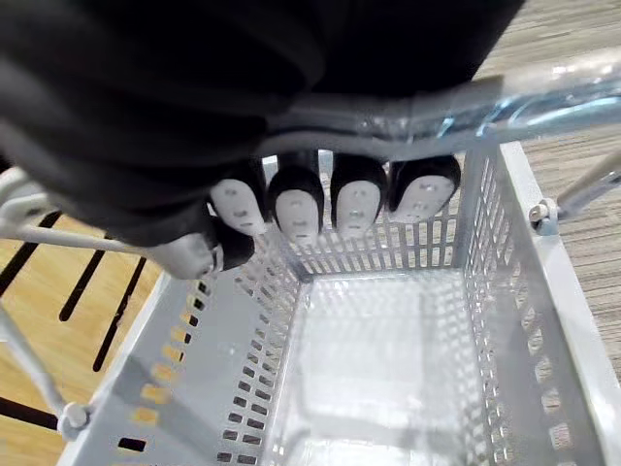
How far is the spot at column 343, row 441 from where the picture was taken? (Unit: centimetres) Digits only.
30.0
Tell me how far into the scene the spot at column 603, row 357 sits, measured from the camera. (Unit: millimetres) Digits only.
98
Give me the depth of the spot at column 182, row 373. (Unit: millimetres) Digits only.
220
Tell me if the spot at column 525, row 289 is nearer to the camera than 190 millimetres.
Yes.
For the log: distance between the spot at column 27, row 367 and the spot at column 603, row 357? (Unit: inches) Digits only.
10.6
